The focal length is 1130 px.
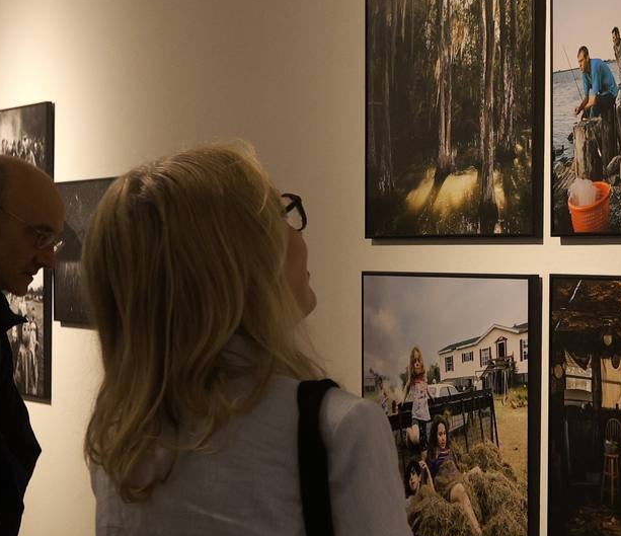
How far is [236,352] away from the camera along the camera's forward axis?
1.37m

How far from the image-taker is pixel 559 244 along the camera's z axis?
239cm

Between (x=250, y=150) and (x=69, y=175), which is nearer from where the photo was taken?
(x=250, y=150)

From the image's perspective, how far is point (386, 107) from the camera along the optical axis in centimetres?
276

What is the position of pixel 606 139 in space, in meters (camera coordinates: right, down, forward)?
(0.59, -0.26, 2.25)

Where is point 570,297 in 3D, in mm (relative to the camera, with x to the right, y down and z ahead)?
(538, 61, 2333)

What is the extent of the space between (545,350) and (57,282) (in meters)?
2.19

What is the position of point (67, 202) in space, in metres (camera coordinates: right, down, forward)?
(-0.84, -0.23, 3.97)

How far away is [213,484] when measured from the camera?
4.37ft

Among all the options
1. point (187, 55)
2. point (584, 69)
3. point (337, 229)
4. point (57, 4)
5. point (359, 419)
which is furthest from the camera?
point (57, 4)

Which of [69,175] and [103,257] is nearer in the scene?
[103,257]

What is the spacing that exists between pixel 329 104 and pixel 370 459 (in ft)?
5.93

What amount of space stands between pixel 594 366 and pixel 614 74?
0.58m

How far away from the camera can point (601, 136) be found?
226 cm

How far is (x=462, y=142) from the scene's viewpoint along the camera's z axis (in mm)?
2562

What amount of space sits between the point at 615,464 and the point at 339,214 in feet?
3.38

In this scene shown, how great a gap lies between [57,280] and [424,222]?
1.84 m

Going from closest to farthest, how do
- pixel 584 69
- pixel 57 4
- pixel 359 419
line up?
pixel 359 419 < pixel 584 69 < pixel 57 4

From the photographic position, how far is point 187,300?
1.37 metres

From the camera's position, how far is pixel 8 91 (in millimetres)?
4401

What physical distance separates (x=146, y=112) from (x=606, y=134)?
1.82 m

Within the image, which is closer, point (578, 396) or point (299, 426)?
point (299, 426)

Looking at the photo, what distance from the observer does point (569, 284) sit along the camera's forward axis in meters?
2.34
